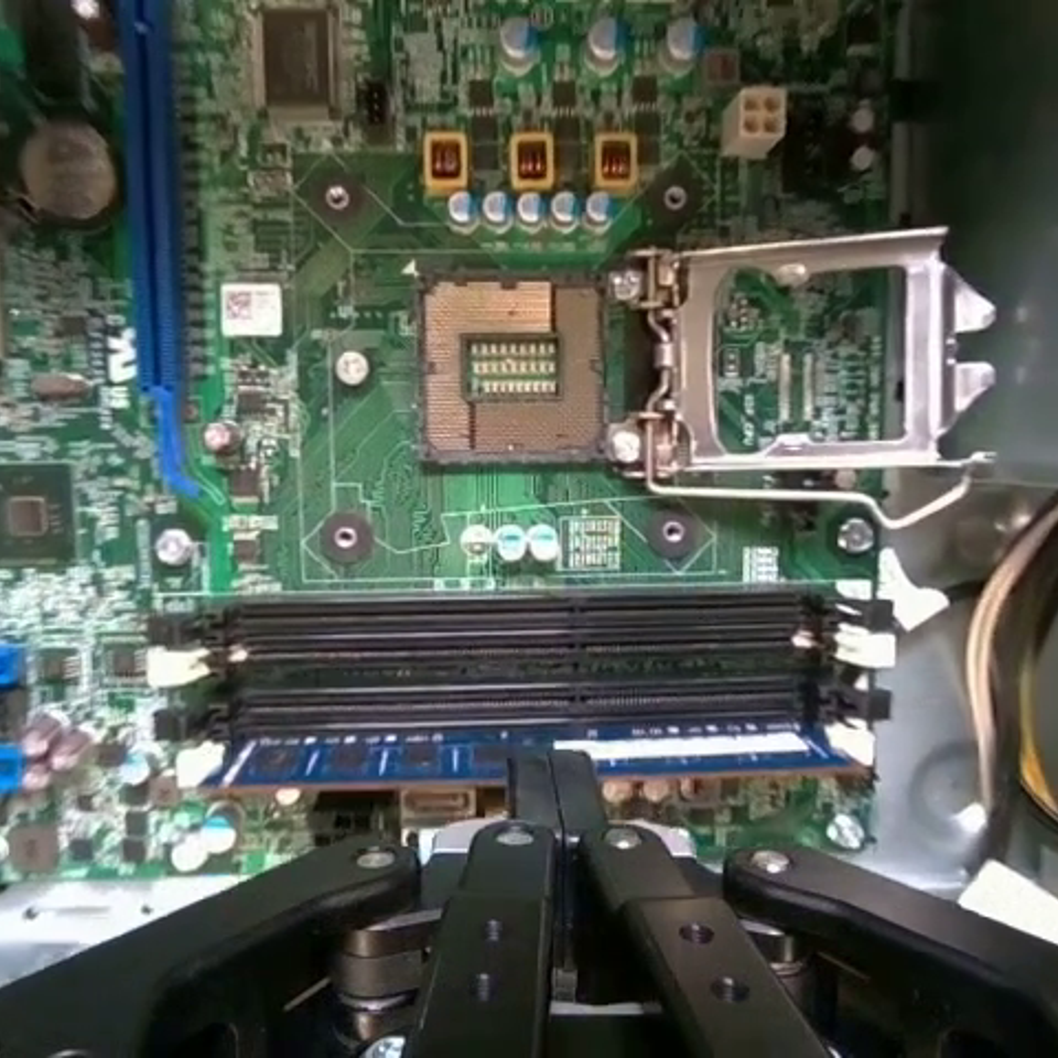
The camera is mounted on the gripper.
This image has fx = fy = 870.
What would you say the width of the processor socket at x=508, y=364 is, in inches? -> I'd put it at 1.6 in.
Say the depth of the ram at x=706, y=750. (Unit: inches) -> I'd estimate 7.2 in.
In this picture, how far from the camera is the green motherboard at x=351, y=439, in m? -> I'd say 0.198 m.
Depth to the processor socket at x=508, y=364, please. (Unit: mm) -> Its depth is about 196 mm.
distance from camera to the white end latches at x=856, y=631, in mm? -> Depth: 192 mm.
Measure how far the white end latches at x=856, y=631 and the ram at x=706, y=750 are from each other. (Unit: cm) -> Estimated: 4.4 cm.
